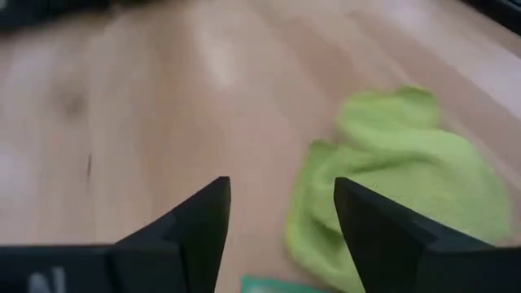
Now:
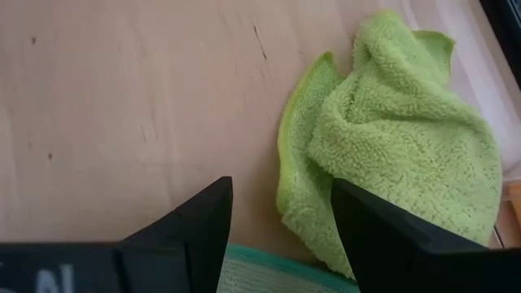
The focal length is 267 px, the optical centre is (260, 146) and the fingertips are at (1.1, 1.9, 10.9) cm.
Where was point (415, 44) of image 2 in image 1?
[388, 106]
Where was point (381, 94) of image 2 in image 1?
[353, 158]
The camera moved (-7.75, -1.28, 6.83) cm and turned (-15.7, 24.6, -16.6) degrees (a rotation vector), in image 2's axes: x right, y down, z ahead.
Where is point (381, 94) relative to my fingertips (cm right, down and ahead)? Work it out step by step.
Match in image 1: (353, 158)
Lens distortion: small
Corrected for the turn = (353, 158) rotated by (15.7, -24.6, 16.6) degrees = (240, 94)
Parallax in x = 240 - 381 = -141 px
Pixels from centre = 240 - 260 = -20 px
Depth = (focal length * move right - pixels from centre * move ahead) / parallax = (267 * (-7.75) - (-20) * 6.83) / (-141) = (-2069.25 - (-136.6)) / (-141) = -1932.65 / (-141) = 13.7 cm
Right of the camera = (x - centre x) * depth / focal length = (381 - 260) * 13.7 / 267 = 6.2 cm
Down from the camera = (y - centre y) * depth / focal length = (94 - 146) * 13.7 / 267 = -2.7 cm
Offset = (right, down, depth) - fingertips = (6.2, -2.7, 13.7) - (1.1, 1.9, 10.9) = (5.1, -4.6, 2.8) cm
Would the fingertips close on that exact spot? no
